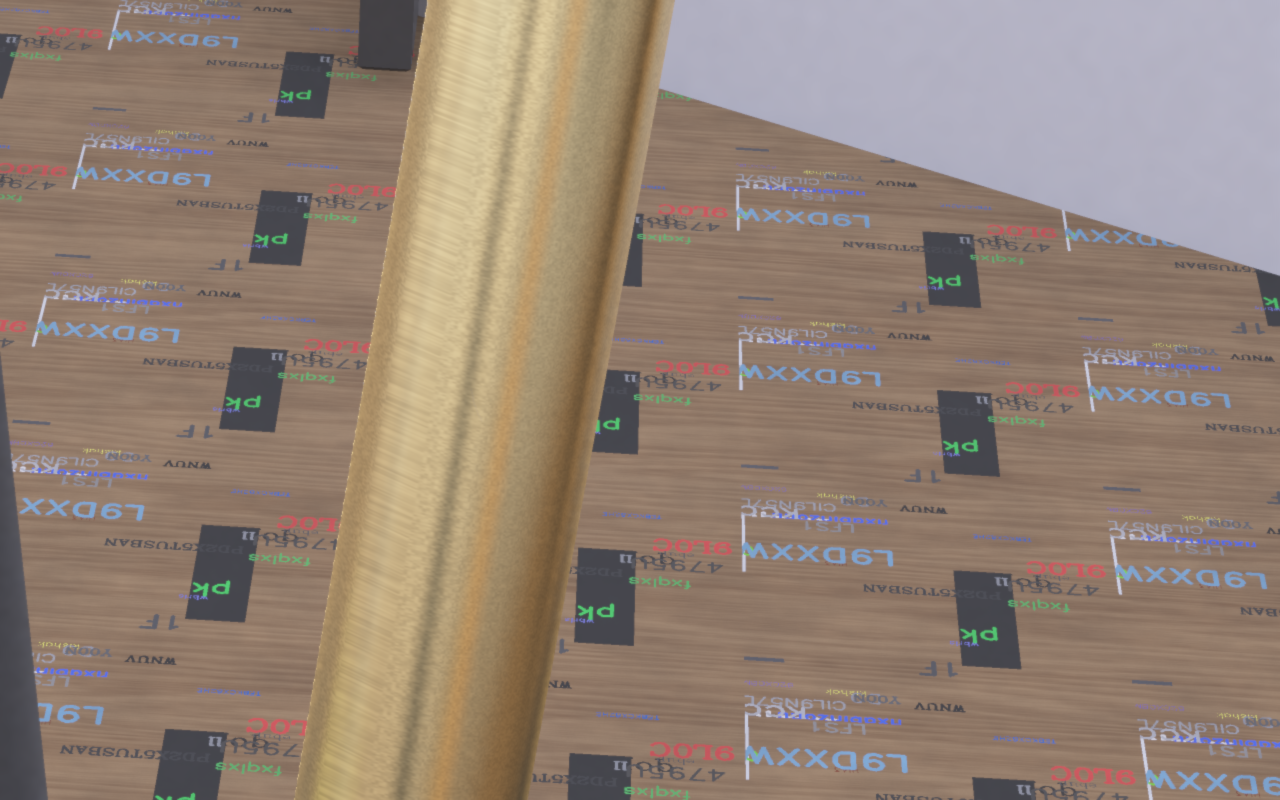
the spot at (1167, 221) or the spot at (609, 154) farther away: the spot at (1167, 221)
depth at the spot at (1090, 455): 10.6 ft
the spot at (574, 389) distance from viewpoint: 3.0 ft
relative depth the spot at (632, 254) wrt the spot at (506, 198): 8.4 ft
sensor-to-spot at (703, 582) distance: 10.1 ft
